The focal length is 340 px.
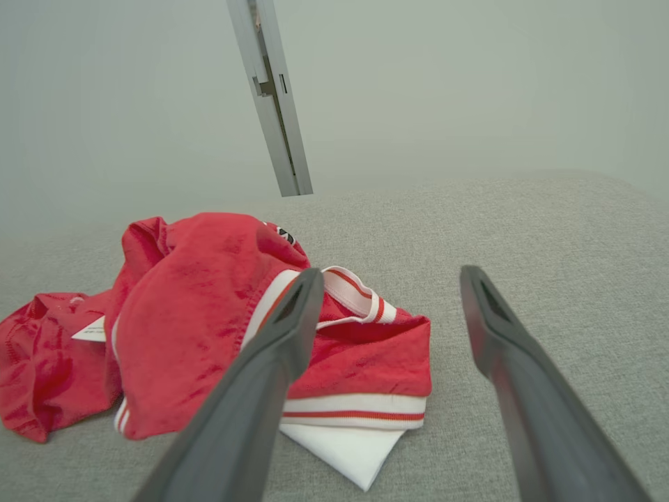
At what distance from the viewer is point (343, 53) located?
660 mm

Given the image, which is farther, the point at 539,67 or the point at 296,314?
the point at 539,67

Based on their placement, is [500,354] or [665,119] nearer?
[500,354]

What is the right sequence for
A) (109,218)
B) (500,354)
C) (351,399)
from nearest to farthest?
(500,354)
(351,399)
(109,218)

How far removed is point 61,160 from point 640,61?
126.3 centimetres

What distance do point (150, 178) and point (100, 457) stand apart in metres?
0.743

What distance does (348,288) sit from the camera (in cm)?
23.2

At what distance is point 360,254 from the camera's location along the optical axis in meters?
0.331

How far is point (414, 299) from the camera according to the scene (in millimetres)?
268

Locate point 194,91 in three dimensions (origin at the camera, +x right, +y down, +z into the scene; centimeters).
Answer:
(-28.1, -32.3, 72.5)

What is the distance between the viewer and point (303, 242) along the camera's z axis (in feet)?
1.190

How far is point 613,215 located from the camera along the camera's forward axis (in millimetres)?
334

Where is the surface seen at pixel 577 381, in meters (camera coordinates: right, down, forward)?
(0.148, 0.080, 0.192)

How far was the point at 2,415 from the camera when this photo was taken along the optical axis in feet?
0.764

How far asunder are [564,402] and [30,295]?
1.519ft

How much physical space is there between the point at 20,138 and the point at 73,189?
143mm

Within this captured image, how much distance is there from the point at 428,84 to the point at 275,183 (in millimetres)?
399

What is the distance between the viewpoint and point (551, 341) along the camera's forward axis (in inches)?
8.53

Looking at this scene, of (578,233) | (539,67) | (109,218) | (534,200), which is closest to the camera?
(578,233)

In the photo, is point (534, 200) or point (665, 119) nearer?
point (534, 200)

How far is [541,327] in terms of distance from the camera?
0.742 ft

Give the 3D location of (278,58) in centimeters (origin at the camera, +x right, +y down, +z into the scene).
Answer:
(-10.8, -37.4, 67.9)

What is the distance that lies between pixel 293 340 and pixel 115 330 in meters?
0.127
